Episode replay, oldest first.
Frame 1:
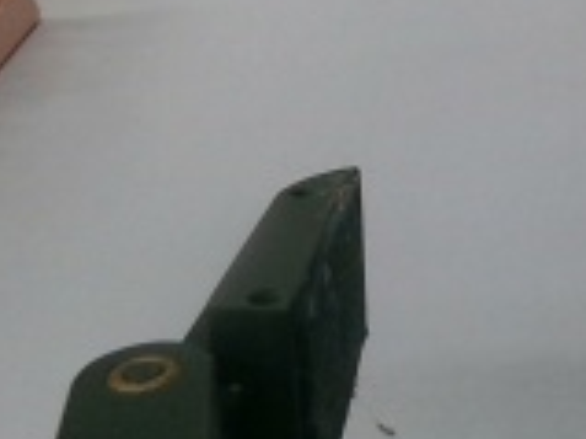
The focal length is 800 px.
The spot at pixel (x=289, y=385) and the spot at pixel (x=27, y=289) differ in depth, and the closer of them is the spot at pixel (x=289, y=385).
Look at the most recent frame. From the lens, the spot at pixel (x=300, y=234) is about 8.8 cm away.
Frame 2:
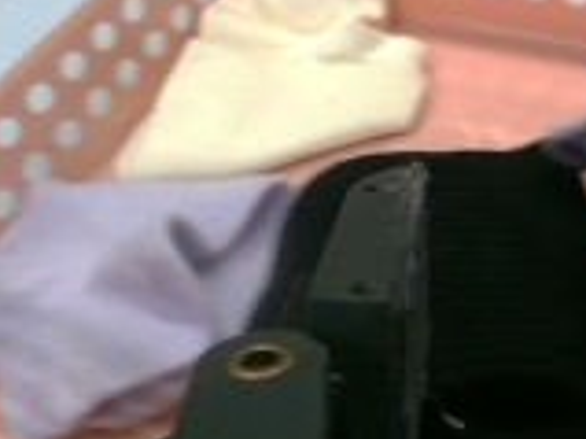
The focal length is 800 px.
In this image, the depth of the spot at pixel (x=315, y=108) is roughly 26.4 cm.
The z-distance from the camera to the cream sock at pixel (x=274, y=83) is 27.3 cm.
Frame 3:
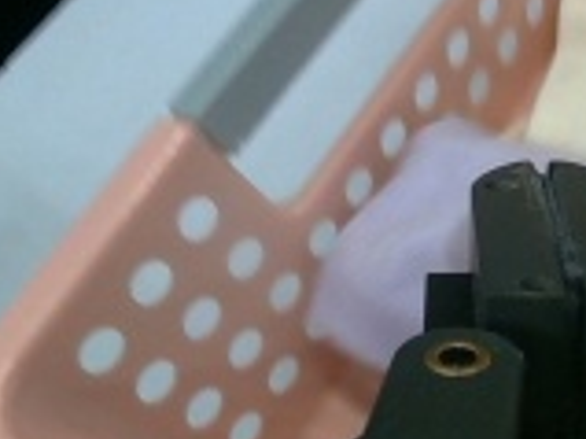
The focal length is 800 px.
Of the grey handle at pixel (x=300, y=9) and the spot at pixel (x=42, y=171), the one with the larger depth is the spot at pixel (x=42, y=171).
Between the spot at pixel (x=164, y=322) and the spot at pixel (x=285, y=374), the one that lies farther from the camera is the spot at pixel (x=285, y=374).
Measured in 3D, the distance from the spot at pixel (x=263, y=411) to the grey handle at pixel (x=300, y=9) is 9.1 cm.
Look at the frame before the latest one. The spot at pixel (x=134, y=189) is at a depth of 25.2 cm.
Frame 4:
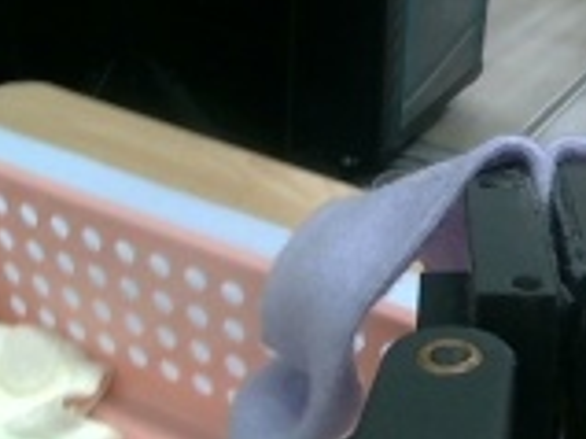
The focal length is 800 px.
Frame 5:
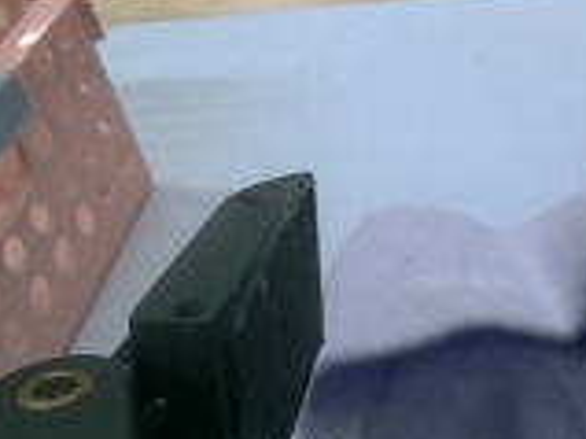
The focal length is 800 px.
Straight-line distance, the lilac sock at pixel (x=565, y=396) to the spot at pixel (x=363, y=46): 21.6 cm.
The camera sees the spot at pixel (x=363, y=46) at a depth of 34.2 cm.
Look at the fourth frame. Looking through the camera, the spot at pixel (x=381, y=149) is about 163.2 cm away.
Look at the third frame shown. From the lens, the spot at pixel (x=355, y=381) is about 20.0 cm away.
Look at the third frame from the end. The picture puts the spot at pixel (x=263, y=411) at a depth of 19.1 cm.
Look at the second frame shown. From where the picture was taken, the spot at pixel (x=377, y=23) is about 28.7 cm away.
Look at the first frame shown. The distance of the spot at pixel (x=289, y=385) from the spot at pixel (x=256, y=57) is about 23.1 cm.
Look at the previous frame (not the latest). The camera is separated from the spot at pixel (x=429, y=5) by 168.9 cm.
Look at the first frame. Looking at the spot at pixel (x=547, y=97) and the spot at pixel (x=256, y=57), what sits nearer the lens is the spot at pixel (x=547, y=97).
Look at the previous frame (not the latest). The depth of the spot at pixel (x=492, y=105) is 211.7 cm.
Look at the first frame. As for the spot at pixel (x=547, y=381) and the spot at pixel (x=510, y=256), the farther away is the spot at pixel (x=510, y=256).
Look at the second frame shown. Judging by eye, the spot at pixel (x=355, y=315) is 7.5 cm from the camera.
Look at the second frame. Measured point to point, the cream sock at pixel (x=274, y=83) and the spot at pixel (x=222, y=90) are 1.7 cm apart.
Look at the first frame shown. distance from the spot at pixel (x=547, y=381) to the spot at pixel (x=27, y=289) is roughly 13.9 cm
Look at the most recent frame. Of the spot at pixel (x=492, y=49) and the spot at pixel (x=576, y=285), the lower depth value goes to the spot at pixel (x=576, y=285).
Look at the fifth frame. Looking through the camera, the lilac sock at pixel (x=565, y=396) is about 15.7 cm away.
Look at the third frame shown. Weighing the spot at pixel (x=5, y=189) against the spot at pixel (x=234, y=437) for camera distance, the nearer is the spot at pixel (x=234, y=437).
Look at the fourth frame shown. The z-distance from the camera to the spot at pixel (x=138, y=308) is 30.5 cm.
